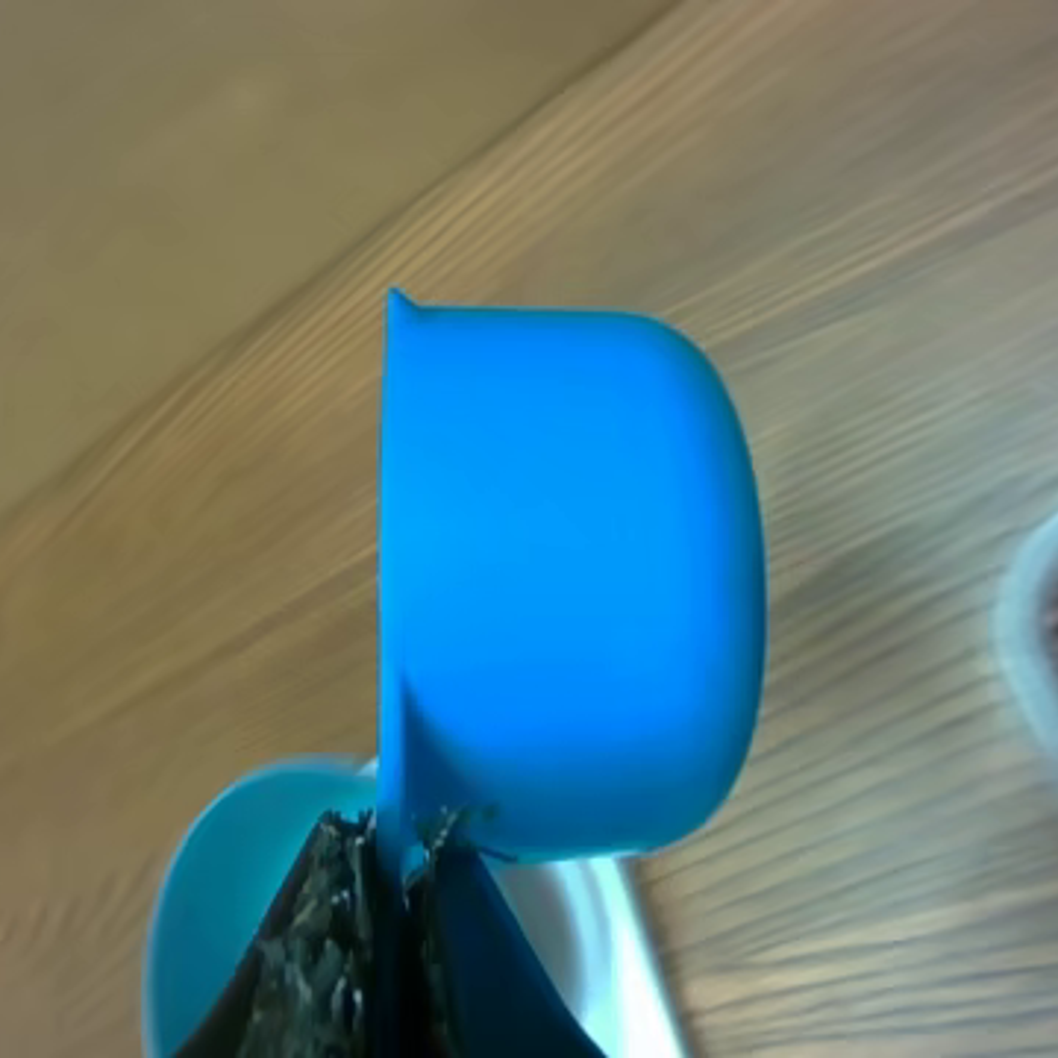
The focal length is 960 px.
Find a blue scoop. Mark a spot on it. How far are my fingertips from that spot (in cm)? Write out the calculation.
Where the fingertips would meet: pixel (412, 874), depth: about 9.5 cm
Blue scoop: pixel (571, 524), depth: about 9.2 cm
Ahead = object depth - fingertip depth = 9.2 - 9.5 = -0.3 cm
Right of the fingertips: about 1.5 cm
Down from the fingertips: about -3.5 cm
Distance = sqrt(ahead^2 + right^2 + down^2) = sqrt((-0.3)^2 + 1.5^2 + (-3.5)^2) = 3.8 cm
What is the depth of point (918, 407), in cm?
33.7
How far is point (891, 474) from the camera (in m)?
0.338
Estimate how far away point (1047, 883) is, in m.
0.293
